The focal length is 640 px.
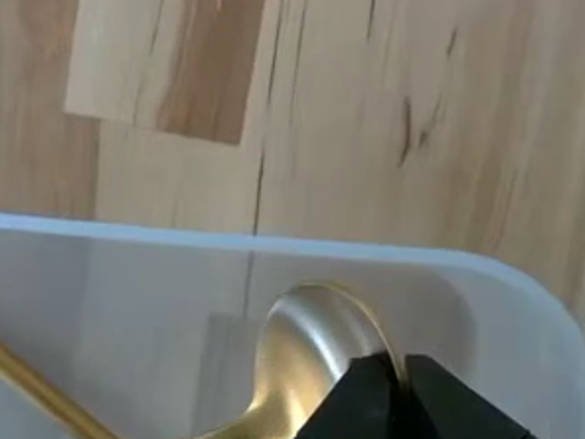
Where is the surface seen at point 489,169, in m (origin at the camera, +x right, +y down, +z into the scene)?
(0.045, -0.011, 0.144)

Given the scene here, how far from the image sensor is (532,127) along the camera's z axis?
0.142 m

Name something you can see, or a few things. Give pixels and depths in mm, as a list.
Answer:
- thin gold handle [0,362]: 165 mm

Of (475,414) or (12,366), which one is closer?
(475,414)

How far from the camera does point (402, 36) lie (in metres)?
0.147

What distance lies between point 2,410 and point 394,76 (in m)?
0.130

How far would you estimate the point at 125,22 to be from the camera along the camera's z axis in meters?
0.159

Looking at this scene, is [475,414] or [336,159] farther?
[336,159]

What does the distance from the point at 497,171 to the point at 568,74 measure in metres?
0.026

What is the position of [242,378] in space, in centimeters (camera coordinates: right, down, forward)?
(-1.2, 3.9, 15.5)

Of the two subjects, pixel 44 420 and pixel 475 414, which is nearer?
pixel 475 414

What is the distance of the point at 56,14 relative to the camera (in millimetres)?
162

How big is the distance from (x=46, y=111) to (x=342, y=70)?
0.073 metres

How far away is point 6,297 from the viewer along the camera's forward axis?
16.6cm

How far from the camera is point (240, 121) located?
0.507 feet

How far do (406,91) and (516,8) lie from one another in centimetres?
3.0

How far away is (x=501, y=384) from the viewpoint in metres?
0.144

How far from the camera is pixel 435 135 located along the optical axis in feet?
0.480
